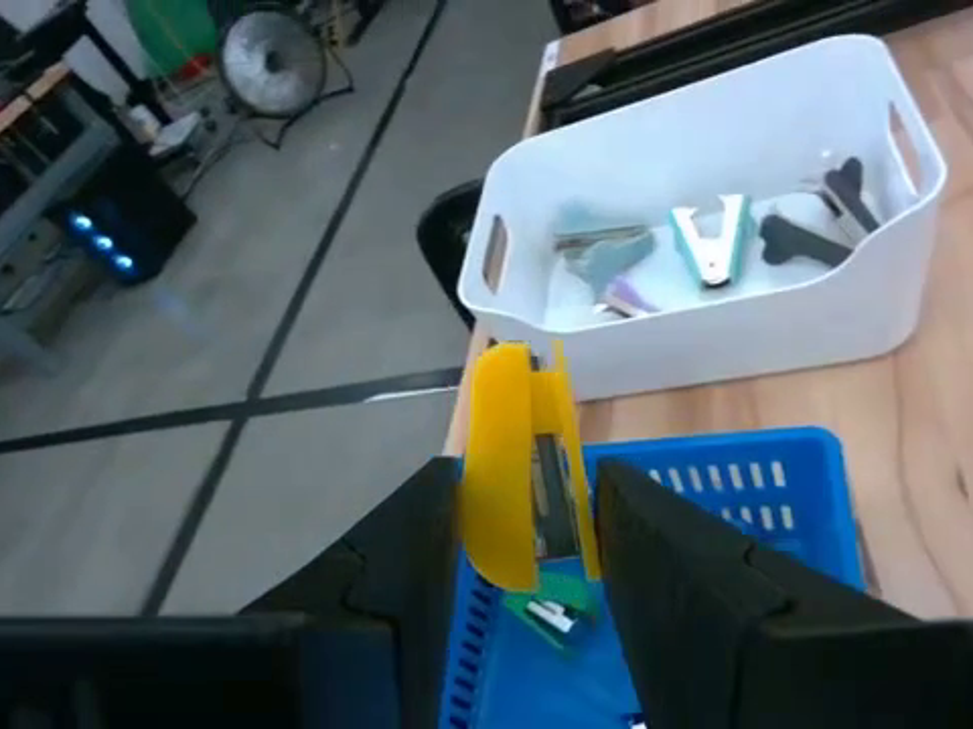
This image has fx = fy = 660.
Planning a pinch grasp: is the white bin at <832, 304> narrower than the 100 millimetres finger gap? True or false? False
